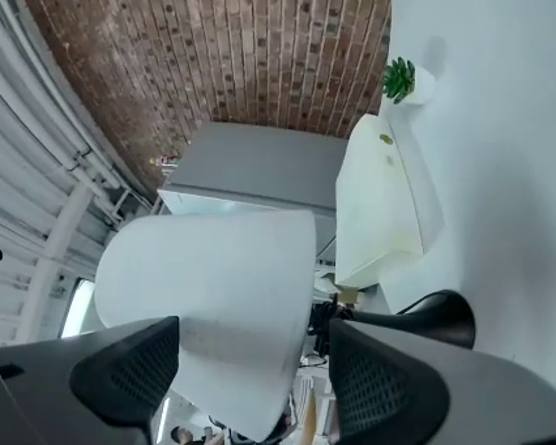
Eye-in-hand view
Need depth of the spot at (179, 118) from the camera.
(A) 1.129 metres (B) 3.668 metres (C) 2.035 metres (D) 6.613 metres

A

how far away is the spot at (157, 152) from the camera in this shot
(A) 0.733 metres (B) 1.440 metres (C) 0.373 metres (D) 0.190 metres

B

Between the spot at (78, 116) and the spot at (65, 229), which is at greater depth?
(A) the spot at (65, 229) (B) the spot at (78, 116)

A

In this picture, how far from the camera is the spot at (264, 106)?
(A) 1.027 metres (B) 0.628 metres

A

